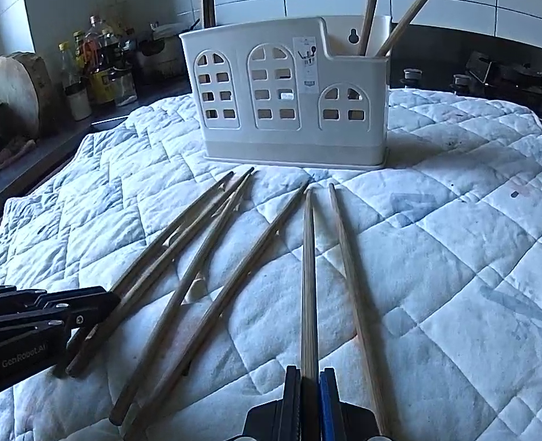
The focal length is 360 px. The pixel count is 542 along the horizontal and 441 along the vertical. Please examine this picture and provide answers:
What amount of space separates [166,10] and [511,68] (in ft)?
3.66

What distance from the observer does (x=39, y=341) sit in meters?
0.12

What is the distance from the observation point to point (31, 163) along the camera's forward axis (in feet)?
2.23

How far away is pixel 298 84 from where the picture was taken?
29.4 cm

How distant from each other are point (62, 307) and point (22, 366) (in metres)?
0.06

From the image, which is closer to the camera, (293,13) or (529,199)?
(529,199)

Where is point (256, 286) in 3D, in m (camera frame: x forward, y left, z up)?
(0.211, 0.009, -0.039)

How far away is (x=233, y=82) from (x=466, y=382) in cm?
30.1

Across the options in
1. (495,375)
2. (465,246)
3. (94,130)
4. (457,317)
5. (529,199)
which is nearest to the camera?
(495,375)

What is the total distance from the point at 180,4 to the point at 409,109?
1.02 m

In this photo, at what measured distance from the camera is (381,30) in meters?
0.28

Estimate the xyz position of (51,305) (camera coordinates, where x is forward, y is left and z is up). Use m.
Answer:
(0.170, 0.126, -0.041)

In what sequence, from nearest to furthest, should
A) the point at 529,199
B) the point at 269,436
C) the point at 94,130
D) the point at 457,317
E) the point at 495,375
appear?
the point at 269,436 < the point at 495,375 < the point at 457,317 < the point at 529,199 < the point at 94,130

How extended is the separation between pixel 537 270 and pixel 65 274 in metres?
0.36

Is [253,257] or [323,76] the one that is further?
[323,76]

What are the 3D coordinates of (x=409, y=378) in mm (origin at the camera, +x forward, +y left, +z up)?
(146, -65, -73)

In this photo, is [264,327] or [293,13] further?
[293,13]

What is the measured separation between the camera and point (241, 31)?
0.28 meters

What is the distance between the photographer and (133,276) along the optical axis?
0.767ft

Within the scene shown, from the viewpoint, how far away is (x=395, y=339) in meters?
0.17

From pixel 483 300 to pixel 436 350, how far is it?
0.162 ft

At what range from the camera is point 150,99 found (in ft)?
2.87

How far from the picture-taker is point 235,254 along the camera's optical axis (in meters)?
0.24
